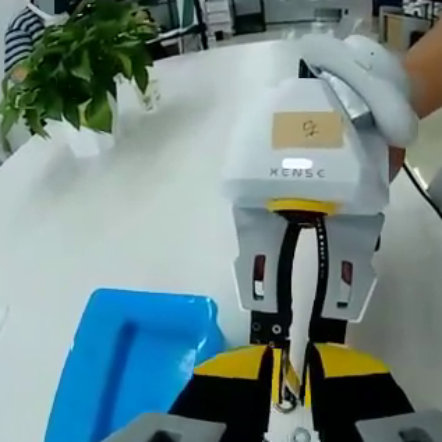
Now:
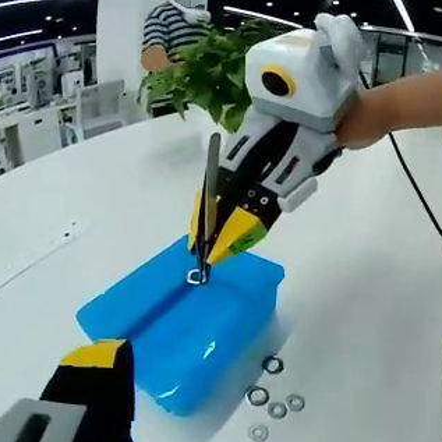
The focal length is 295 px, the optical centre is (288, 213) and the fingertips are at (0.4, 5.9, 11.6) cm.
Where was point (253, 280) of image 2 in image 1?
[180, 317]
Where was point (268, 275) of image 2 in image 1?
[192, 308]
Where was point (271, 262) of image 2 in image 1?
[190, 296]
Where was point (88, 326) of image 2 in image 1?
out of view
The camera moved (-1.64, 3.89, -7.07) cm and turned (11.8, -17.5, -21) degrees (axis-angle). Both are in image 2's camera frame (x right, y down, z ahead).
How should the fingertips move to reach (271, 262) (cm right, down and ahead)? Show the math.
Match in image 1: (190, 296)
Lens distortion: small
Without the rotation = (190, 296) rotated by (-11.8, 17.5, 21) degrees = (245, 331)
Parallax in y = 331 − 262 = 69 px
Pixels from centre = 331 − 213 = 118 px
Depth = (focal length × move down − pixels from centre × move ahead) ÷ parallax = (295 × 3.89 − 118 × (-7.07)) ÷ 69 = (1147.55 − (-834.26)) ÷ 69 = 1981.81 ÷ 69 = 28.7 cm
Right of the camera = (x − centre x) × depth ÷ focal length = (271 − 288) × 28.7 ÷ 295 = -1.7 cm
Down from the camera = (y − centre y) × depth ÷ focal length = (262 − 213) × 28.7 ÷ 295 = 4.8 cm
From the fingertips = (right, down, depth) − fingertips = (-1.7, 4.8, 28.7) − (0.4, 5.9, 11.6) = (-2.1, -1.1, 17.1) cm
Between the fingers? no
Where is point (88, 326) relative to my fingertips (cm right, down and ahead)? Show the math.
Match in image 1: out of view, so can't triangulate
Depth by eye ≈ 19.6 cm
Right of the camera ≈ -17.2 cm
Down from the camera ≈ 9.8 cm
From the fingertips = (right, down, depth) − fingertips = (-17.2, 9.8, 19.6) − (0.4, 5.9, 11.6) = (-17.6, 3.9, 8.0) cm
Between the fingers? no
